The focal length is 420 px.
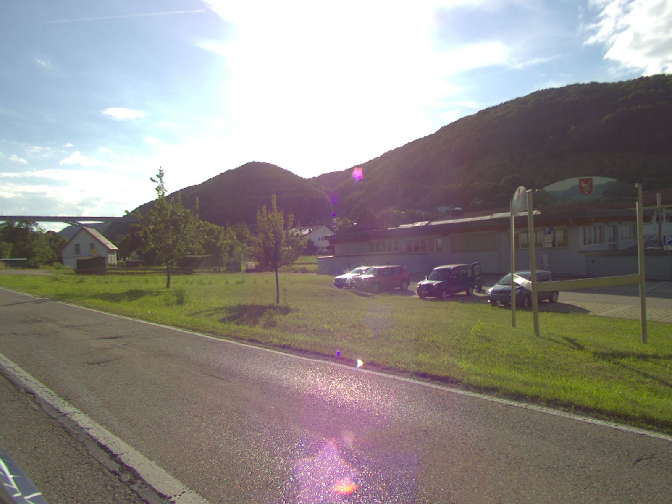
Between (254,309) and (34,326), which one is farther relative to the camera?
(254,309)

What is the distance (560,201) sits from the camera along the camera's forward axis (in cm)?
912

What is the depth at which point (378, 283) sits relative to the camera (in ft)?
91.3

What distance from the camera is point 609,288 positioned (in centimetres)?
2591

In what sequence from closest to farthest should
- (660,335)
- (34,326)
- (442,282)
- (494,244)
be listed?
1. (34,326)
2. (660,335)
3. (442,282)
4. (494,244)

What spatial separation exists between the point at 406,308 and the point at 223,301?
818cm

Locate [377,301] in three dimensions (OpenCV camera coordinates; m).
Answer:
(2.30, 2.67, 23.09)

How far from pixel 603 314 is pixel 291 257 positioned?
12930mm

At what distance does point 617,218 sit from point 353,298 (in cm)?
2657

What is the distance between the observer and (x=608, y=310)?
59.2ft

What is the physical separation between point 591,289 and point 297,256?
19.1 meters

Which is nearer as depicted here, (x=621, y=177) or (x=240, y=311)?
(x=621, y=177)

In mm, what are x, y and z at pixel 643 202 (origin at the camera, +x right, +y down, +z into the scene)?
(6756, -1057, 9294)

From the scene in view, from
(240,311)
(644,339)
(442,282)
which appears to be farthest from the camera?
(442,282)

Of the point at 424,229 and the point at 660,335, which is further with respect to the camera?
the point at 424,229

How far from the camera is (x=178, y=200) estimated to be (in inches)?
980

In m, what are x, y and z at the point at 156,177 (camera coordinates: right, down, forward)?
(-11.17, -4.47, 25.92)

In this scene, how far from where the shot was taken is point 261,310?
13.7 metres

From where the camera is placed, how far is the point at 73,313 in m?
11.2

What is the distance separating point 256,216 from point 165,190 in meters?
10.8

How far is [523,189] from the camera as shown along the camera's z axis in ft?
32.5

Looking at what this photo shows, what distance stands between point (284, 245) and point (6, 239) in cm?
7367

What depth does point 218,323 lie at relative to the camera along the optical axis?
11.2 meters
